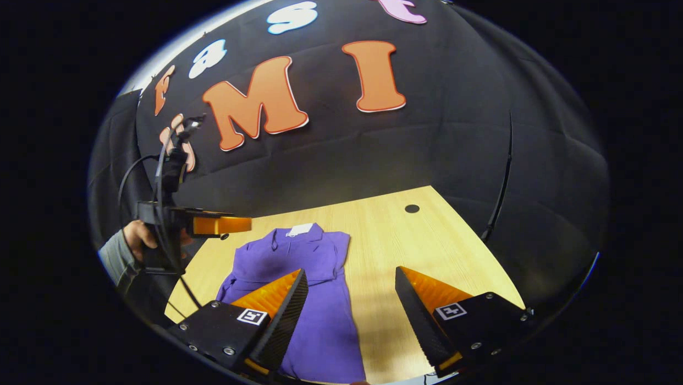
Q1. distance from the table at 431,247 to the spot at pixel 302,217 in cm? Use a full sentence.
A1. A string stretched from the table at 431,247 to the spot at pixel 302,217 would measure 51.8 cm.

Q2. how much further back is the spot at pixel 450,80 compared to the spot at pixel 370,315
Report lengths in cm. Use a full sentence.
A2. In this image, the spot at pixel 450,80 is behind the spot at pixel 370,315 by roughly 12.3 cm.

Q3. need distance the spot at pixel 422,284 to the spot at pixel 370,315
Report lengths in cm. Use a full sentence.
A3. As the crow flies, the spot at pixel 422,284 to the spot at pixel 370,315 is 27.6 cm.

